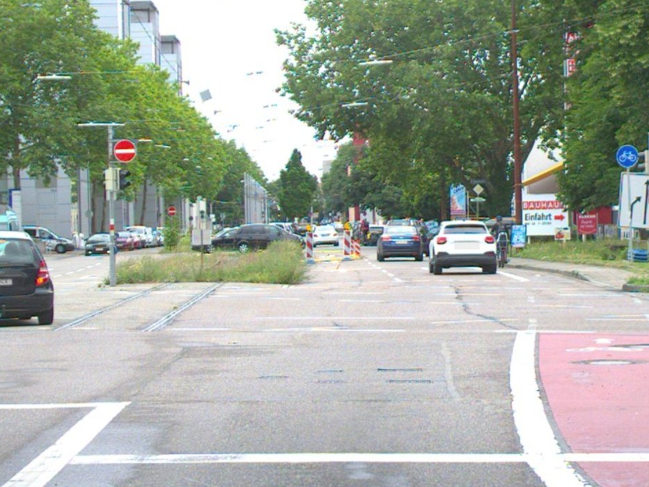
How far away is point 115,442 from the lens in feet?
56.1

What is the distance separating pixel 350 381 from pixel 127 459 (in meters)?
8.22

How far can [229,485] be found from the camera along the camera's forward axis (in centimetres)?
1432

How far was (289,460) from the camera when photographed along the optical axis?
51.8ft

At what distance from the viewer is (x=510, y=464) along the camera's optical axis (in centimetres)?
1546

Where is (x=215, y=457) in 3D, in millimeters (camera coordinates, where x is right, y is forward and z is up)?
(-718, 15915, -1406)

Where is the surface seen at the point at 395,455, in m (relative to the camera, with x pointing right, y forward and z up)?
(0.47, 15.96, -1.40)

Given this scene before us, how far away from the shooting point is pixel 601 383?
22969 millimetres

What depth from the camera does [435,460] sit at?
15703 mm

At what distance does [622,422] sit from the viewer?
1842 centimetres

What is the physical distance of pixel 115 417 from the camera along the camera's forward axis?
757 inches

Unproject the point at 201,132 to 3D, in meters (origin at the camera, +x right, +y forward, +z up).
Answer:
(-3.28, 64.30, 2.95)

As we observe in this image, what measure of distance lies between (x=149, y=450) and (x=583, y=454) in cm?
297

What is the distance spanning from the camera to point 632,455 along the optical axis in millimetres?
15958
